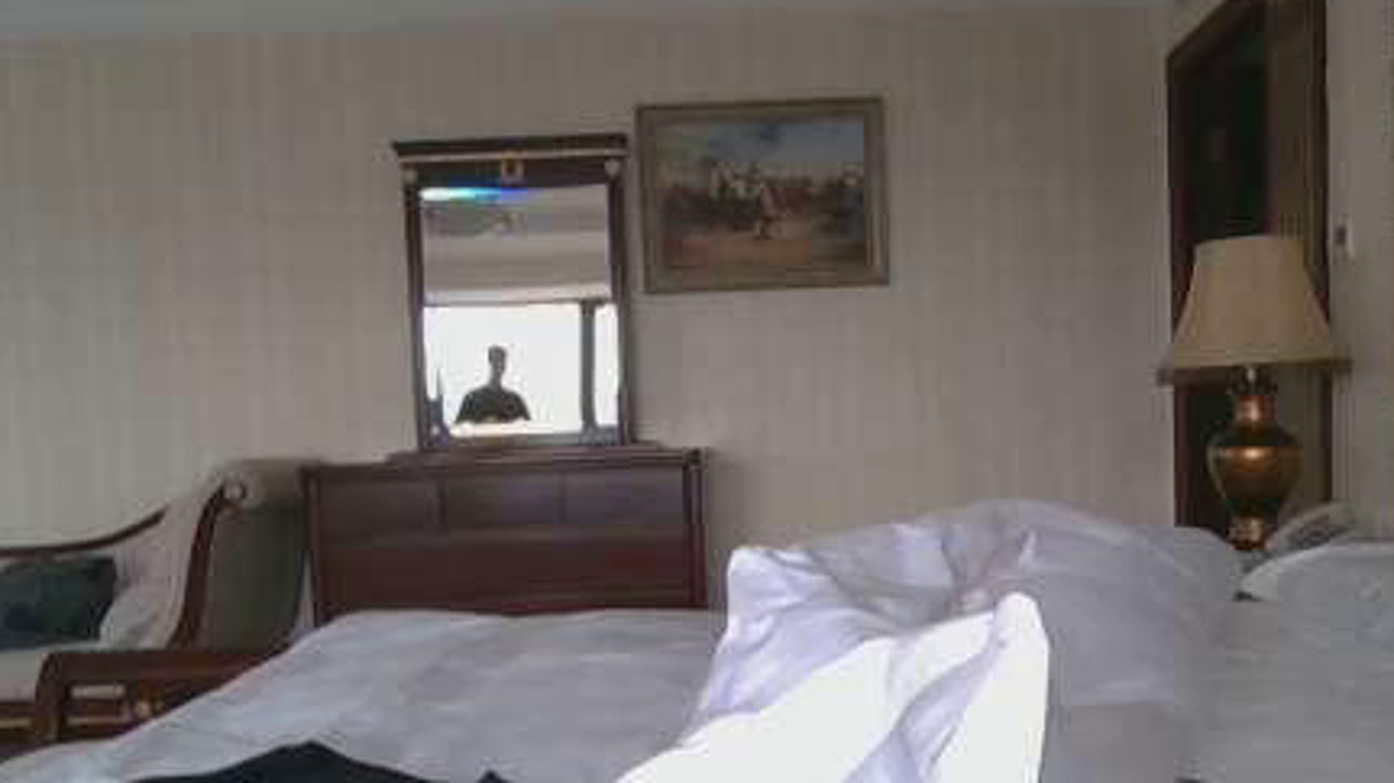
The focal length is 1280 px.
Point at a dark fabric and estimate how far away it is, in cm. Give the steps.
Pixel: (30, 603)
Edges: (29, 561), (29, 645)
Span in pixels = 645 - 561 = 84 px
Physical span ≈ 24.3 cm
Distance from the camera = focal length × physical span / span in pixels = 1280 × 24.3 / 84 = 370.3 cm
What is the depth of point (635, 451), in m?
3.772
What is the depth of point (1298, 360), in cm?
281.2
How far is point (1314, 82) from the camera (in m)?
3.045
